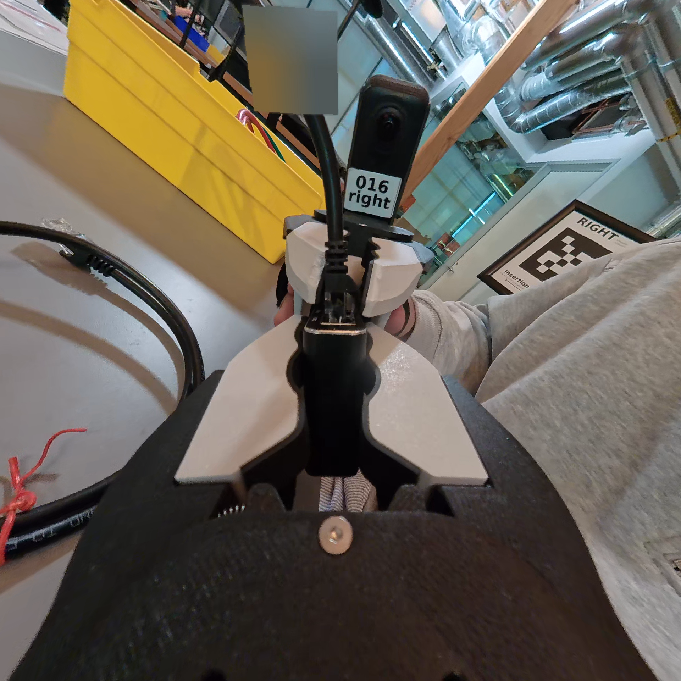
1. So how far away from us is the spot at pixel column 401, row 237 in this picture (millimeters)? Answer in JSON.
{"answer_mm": 189}
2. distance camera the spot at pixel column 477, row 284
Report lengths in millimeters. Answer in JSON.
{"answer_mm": 3204}
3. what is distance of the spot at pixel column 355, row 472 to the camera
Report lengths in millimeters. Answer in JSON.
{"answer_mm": 104}
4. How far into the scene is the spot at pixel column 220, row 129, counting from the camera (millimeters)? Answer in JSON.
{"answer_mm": 289}
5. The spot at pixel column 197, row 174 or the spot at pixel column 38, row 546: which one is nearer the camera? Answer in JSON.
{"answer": "spot at pixel column 38, row 546"}
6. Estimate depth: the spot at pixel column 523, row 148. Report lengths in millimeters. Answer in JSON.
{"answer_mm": 3554}
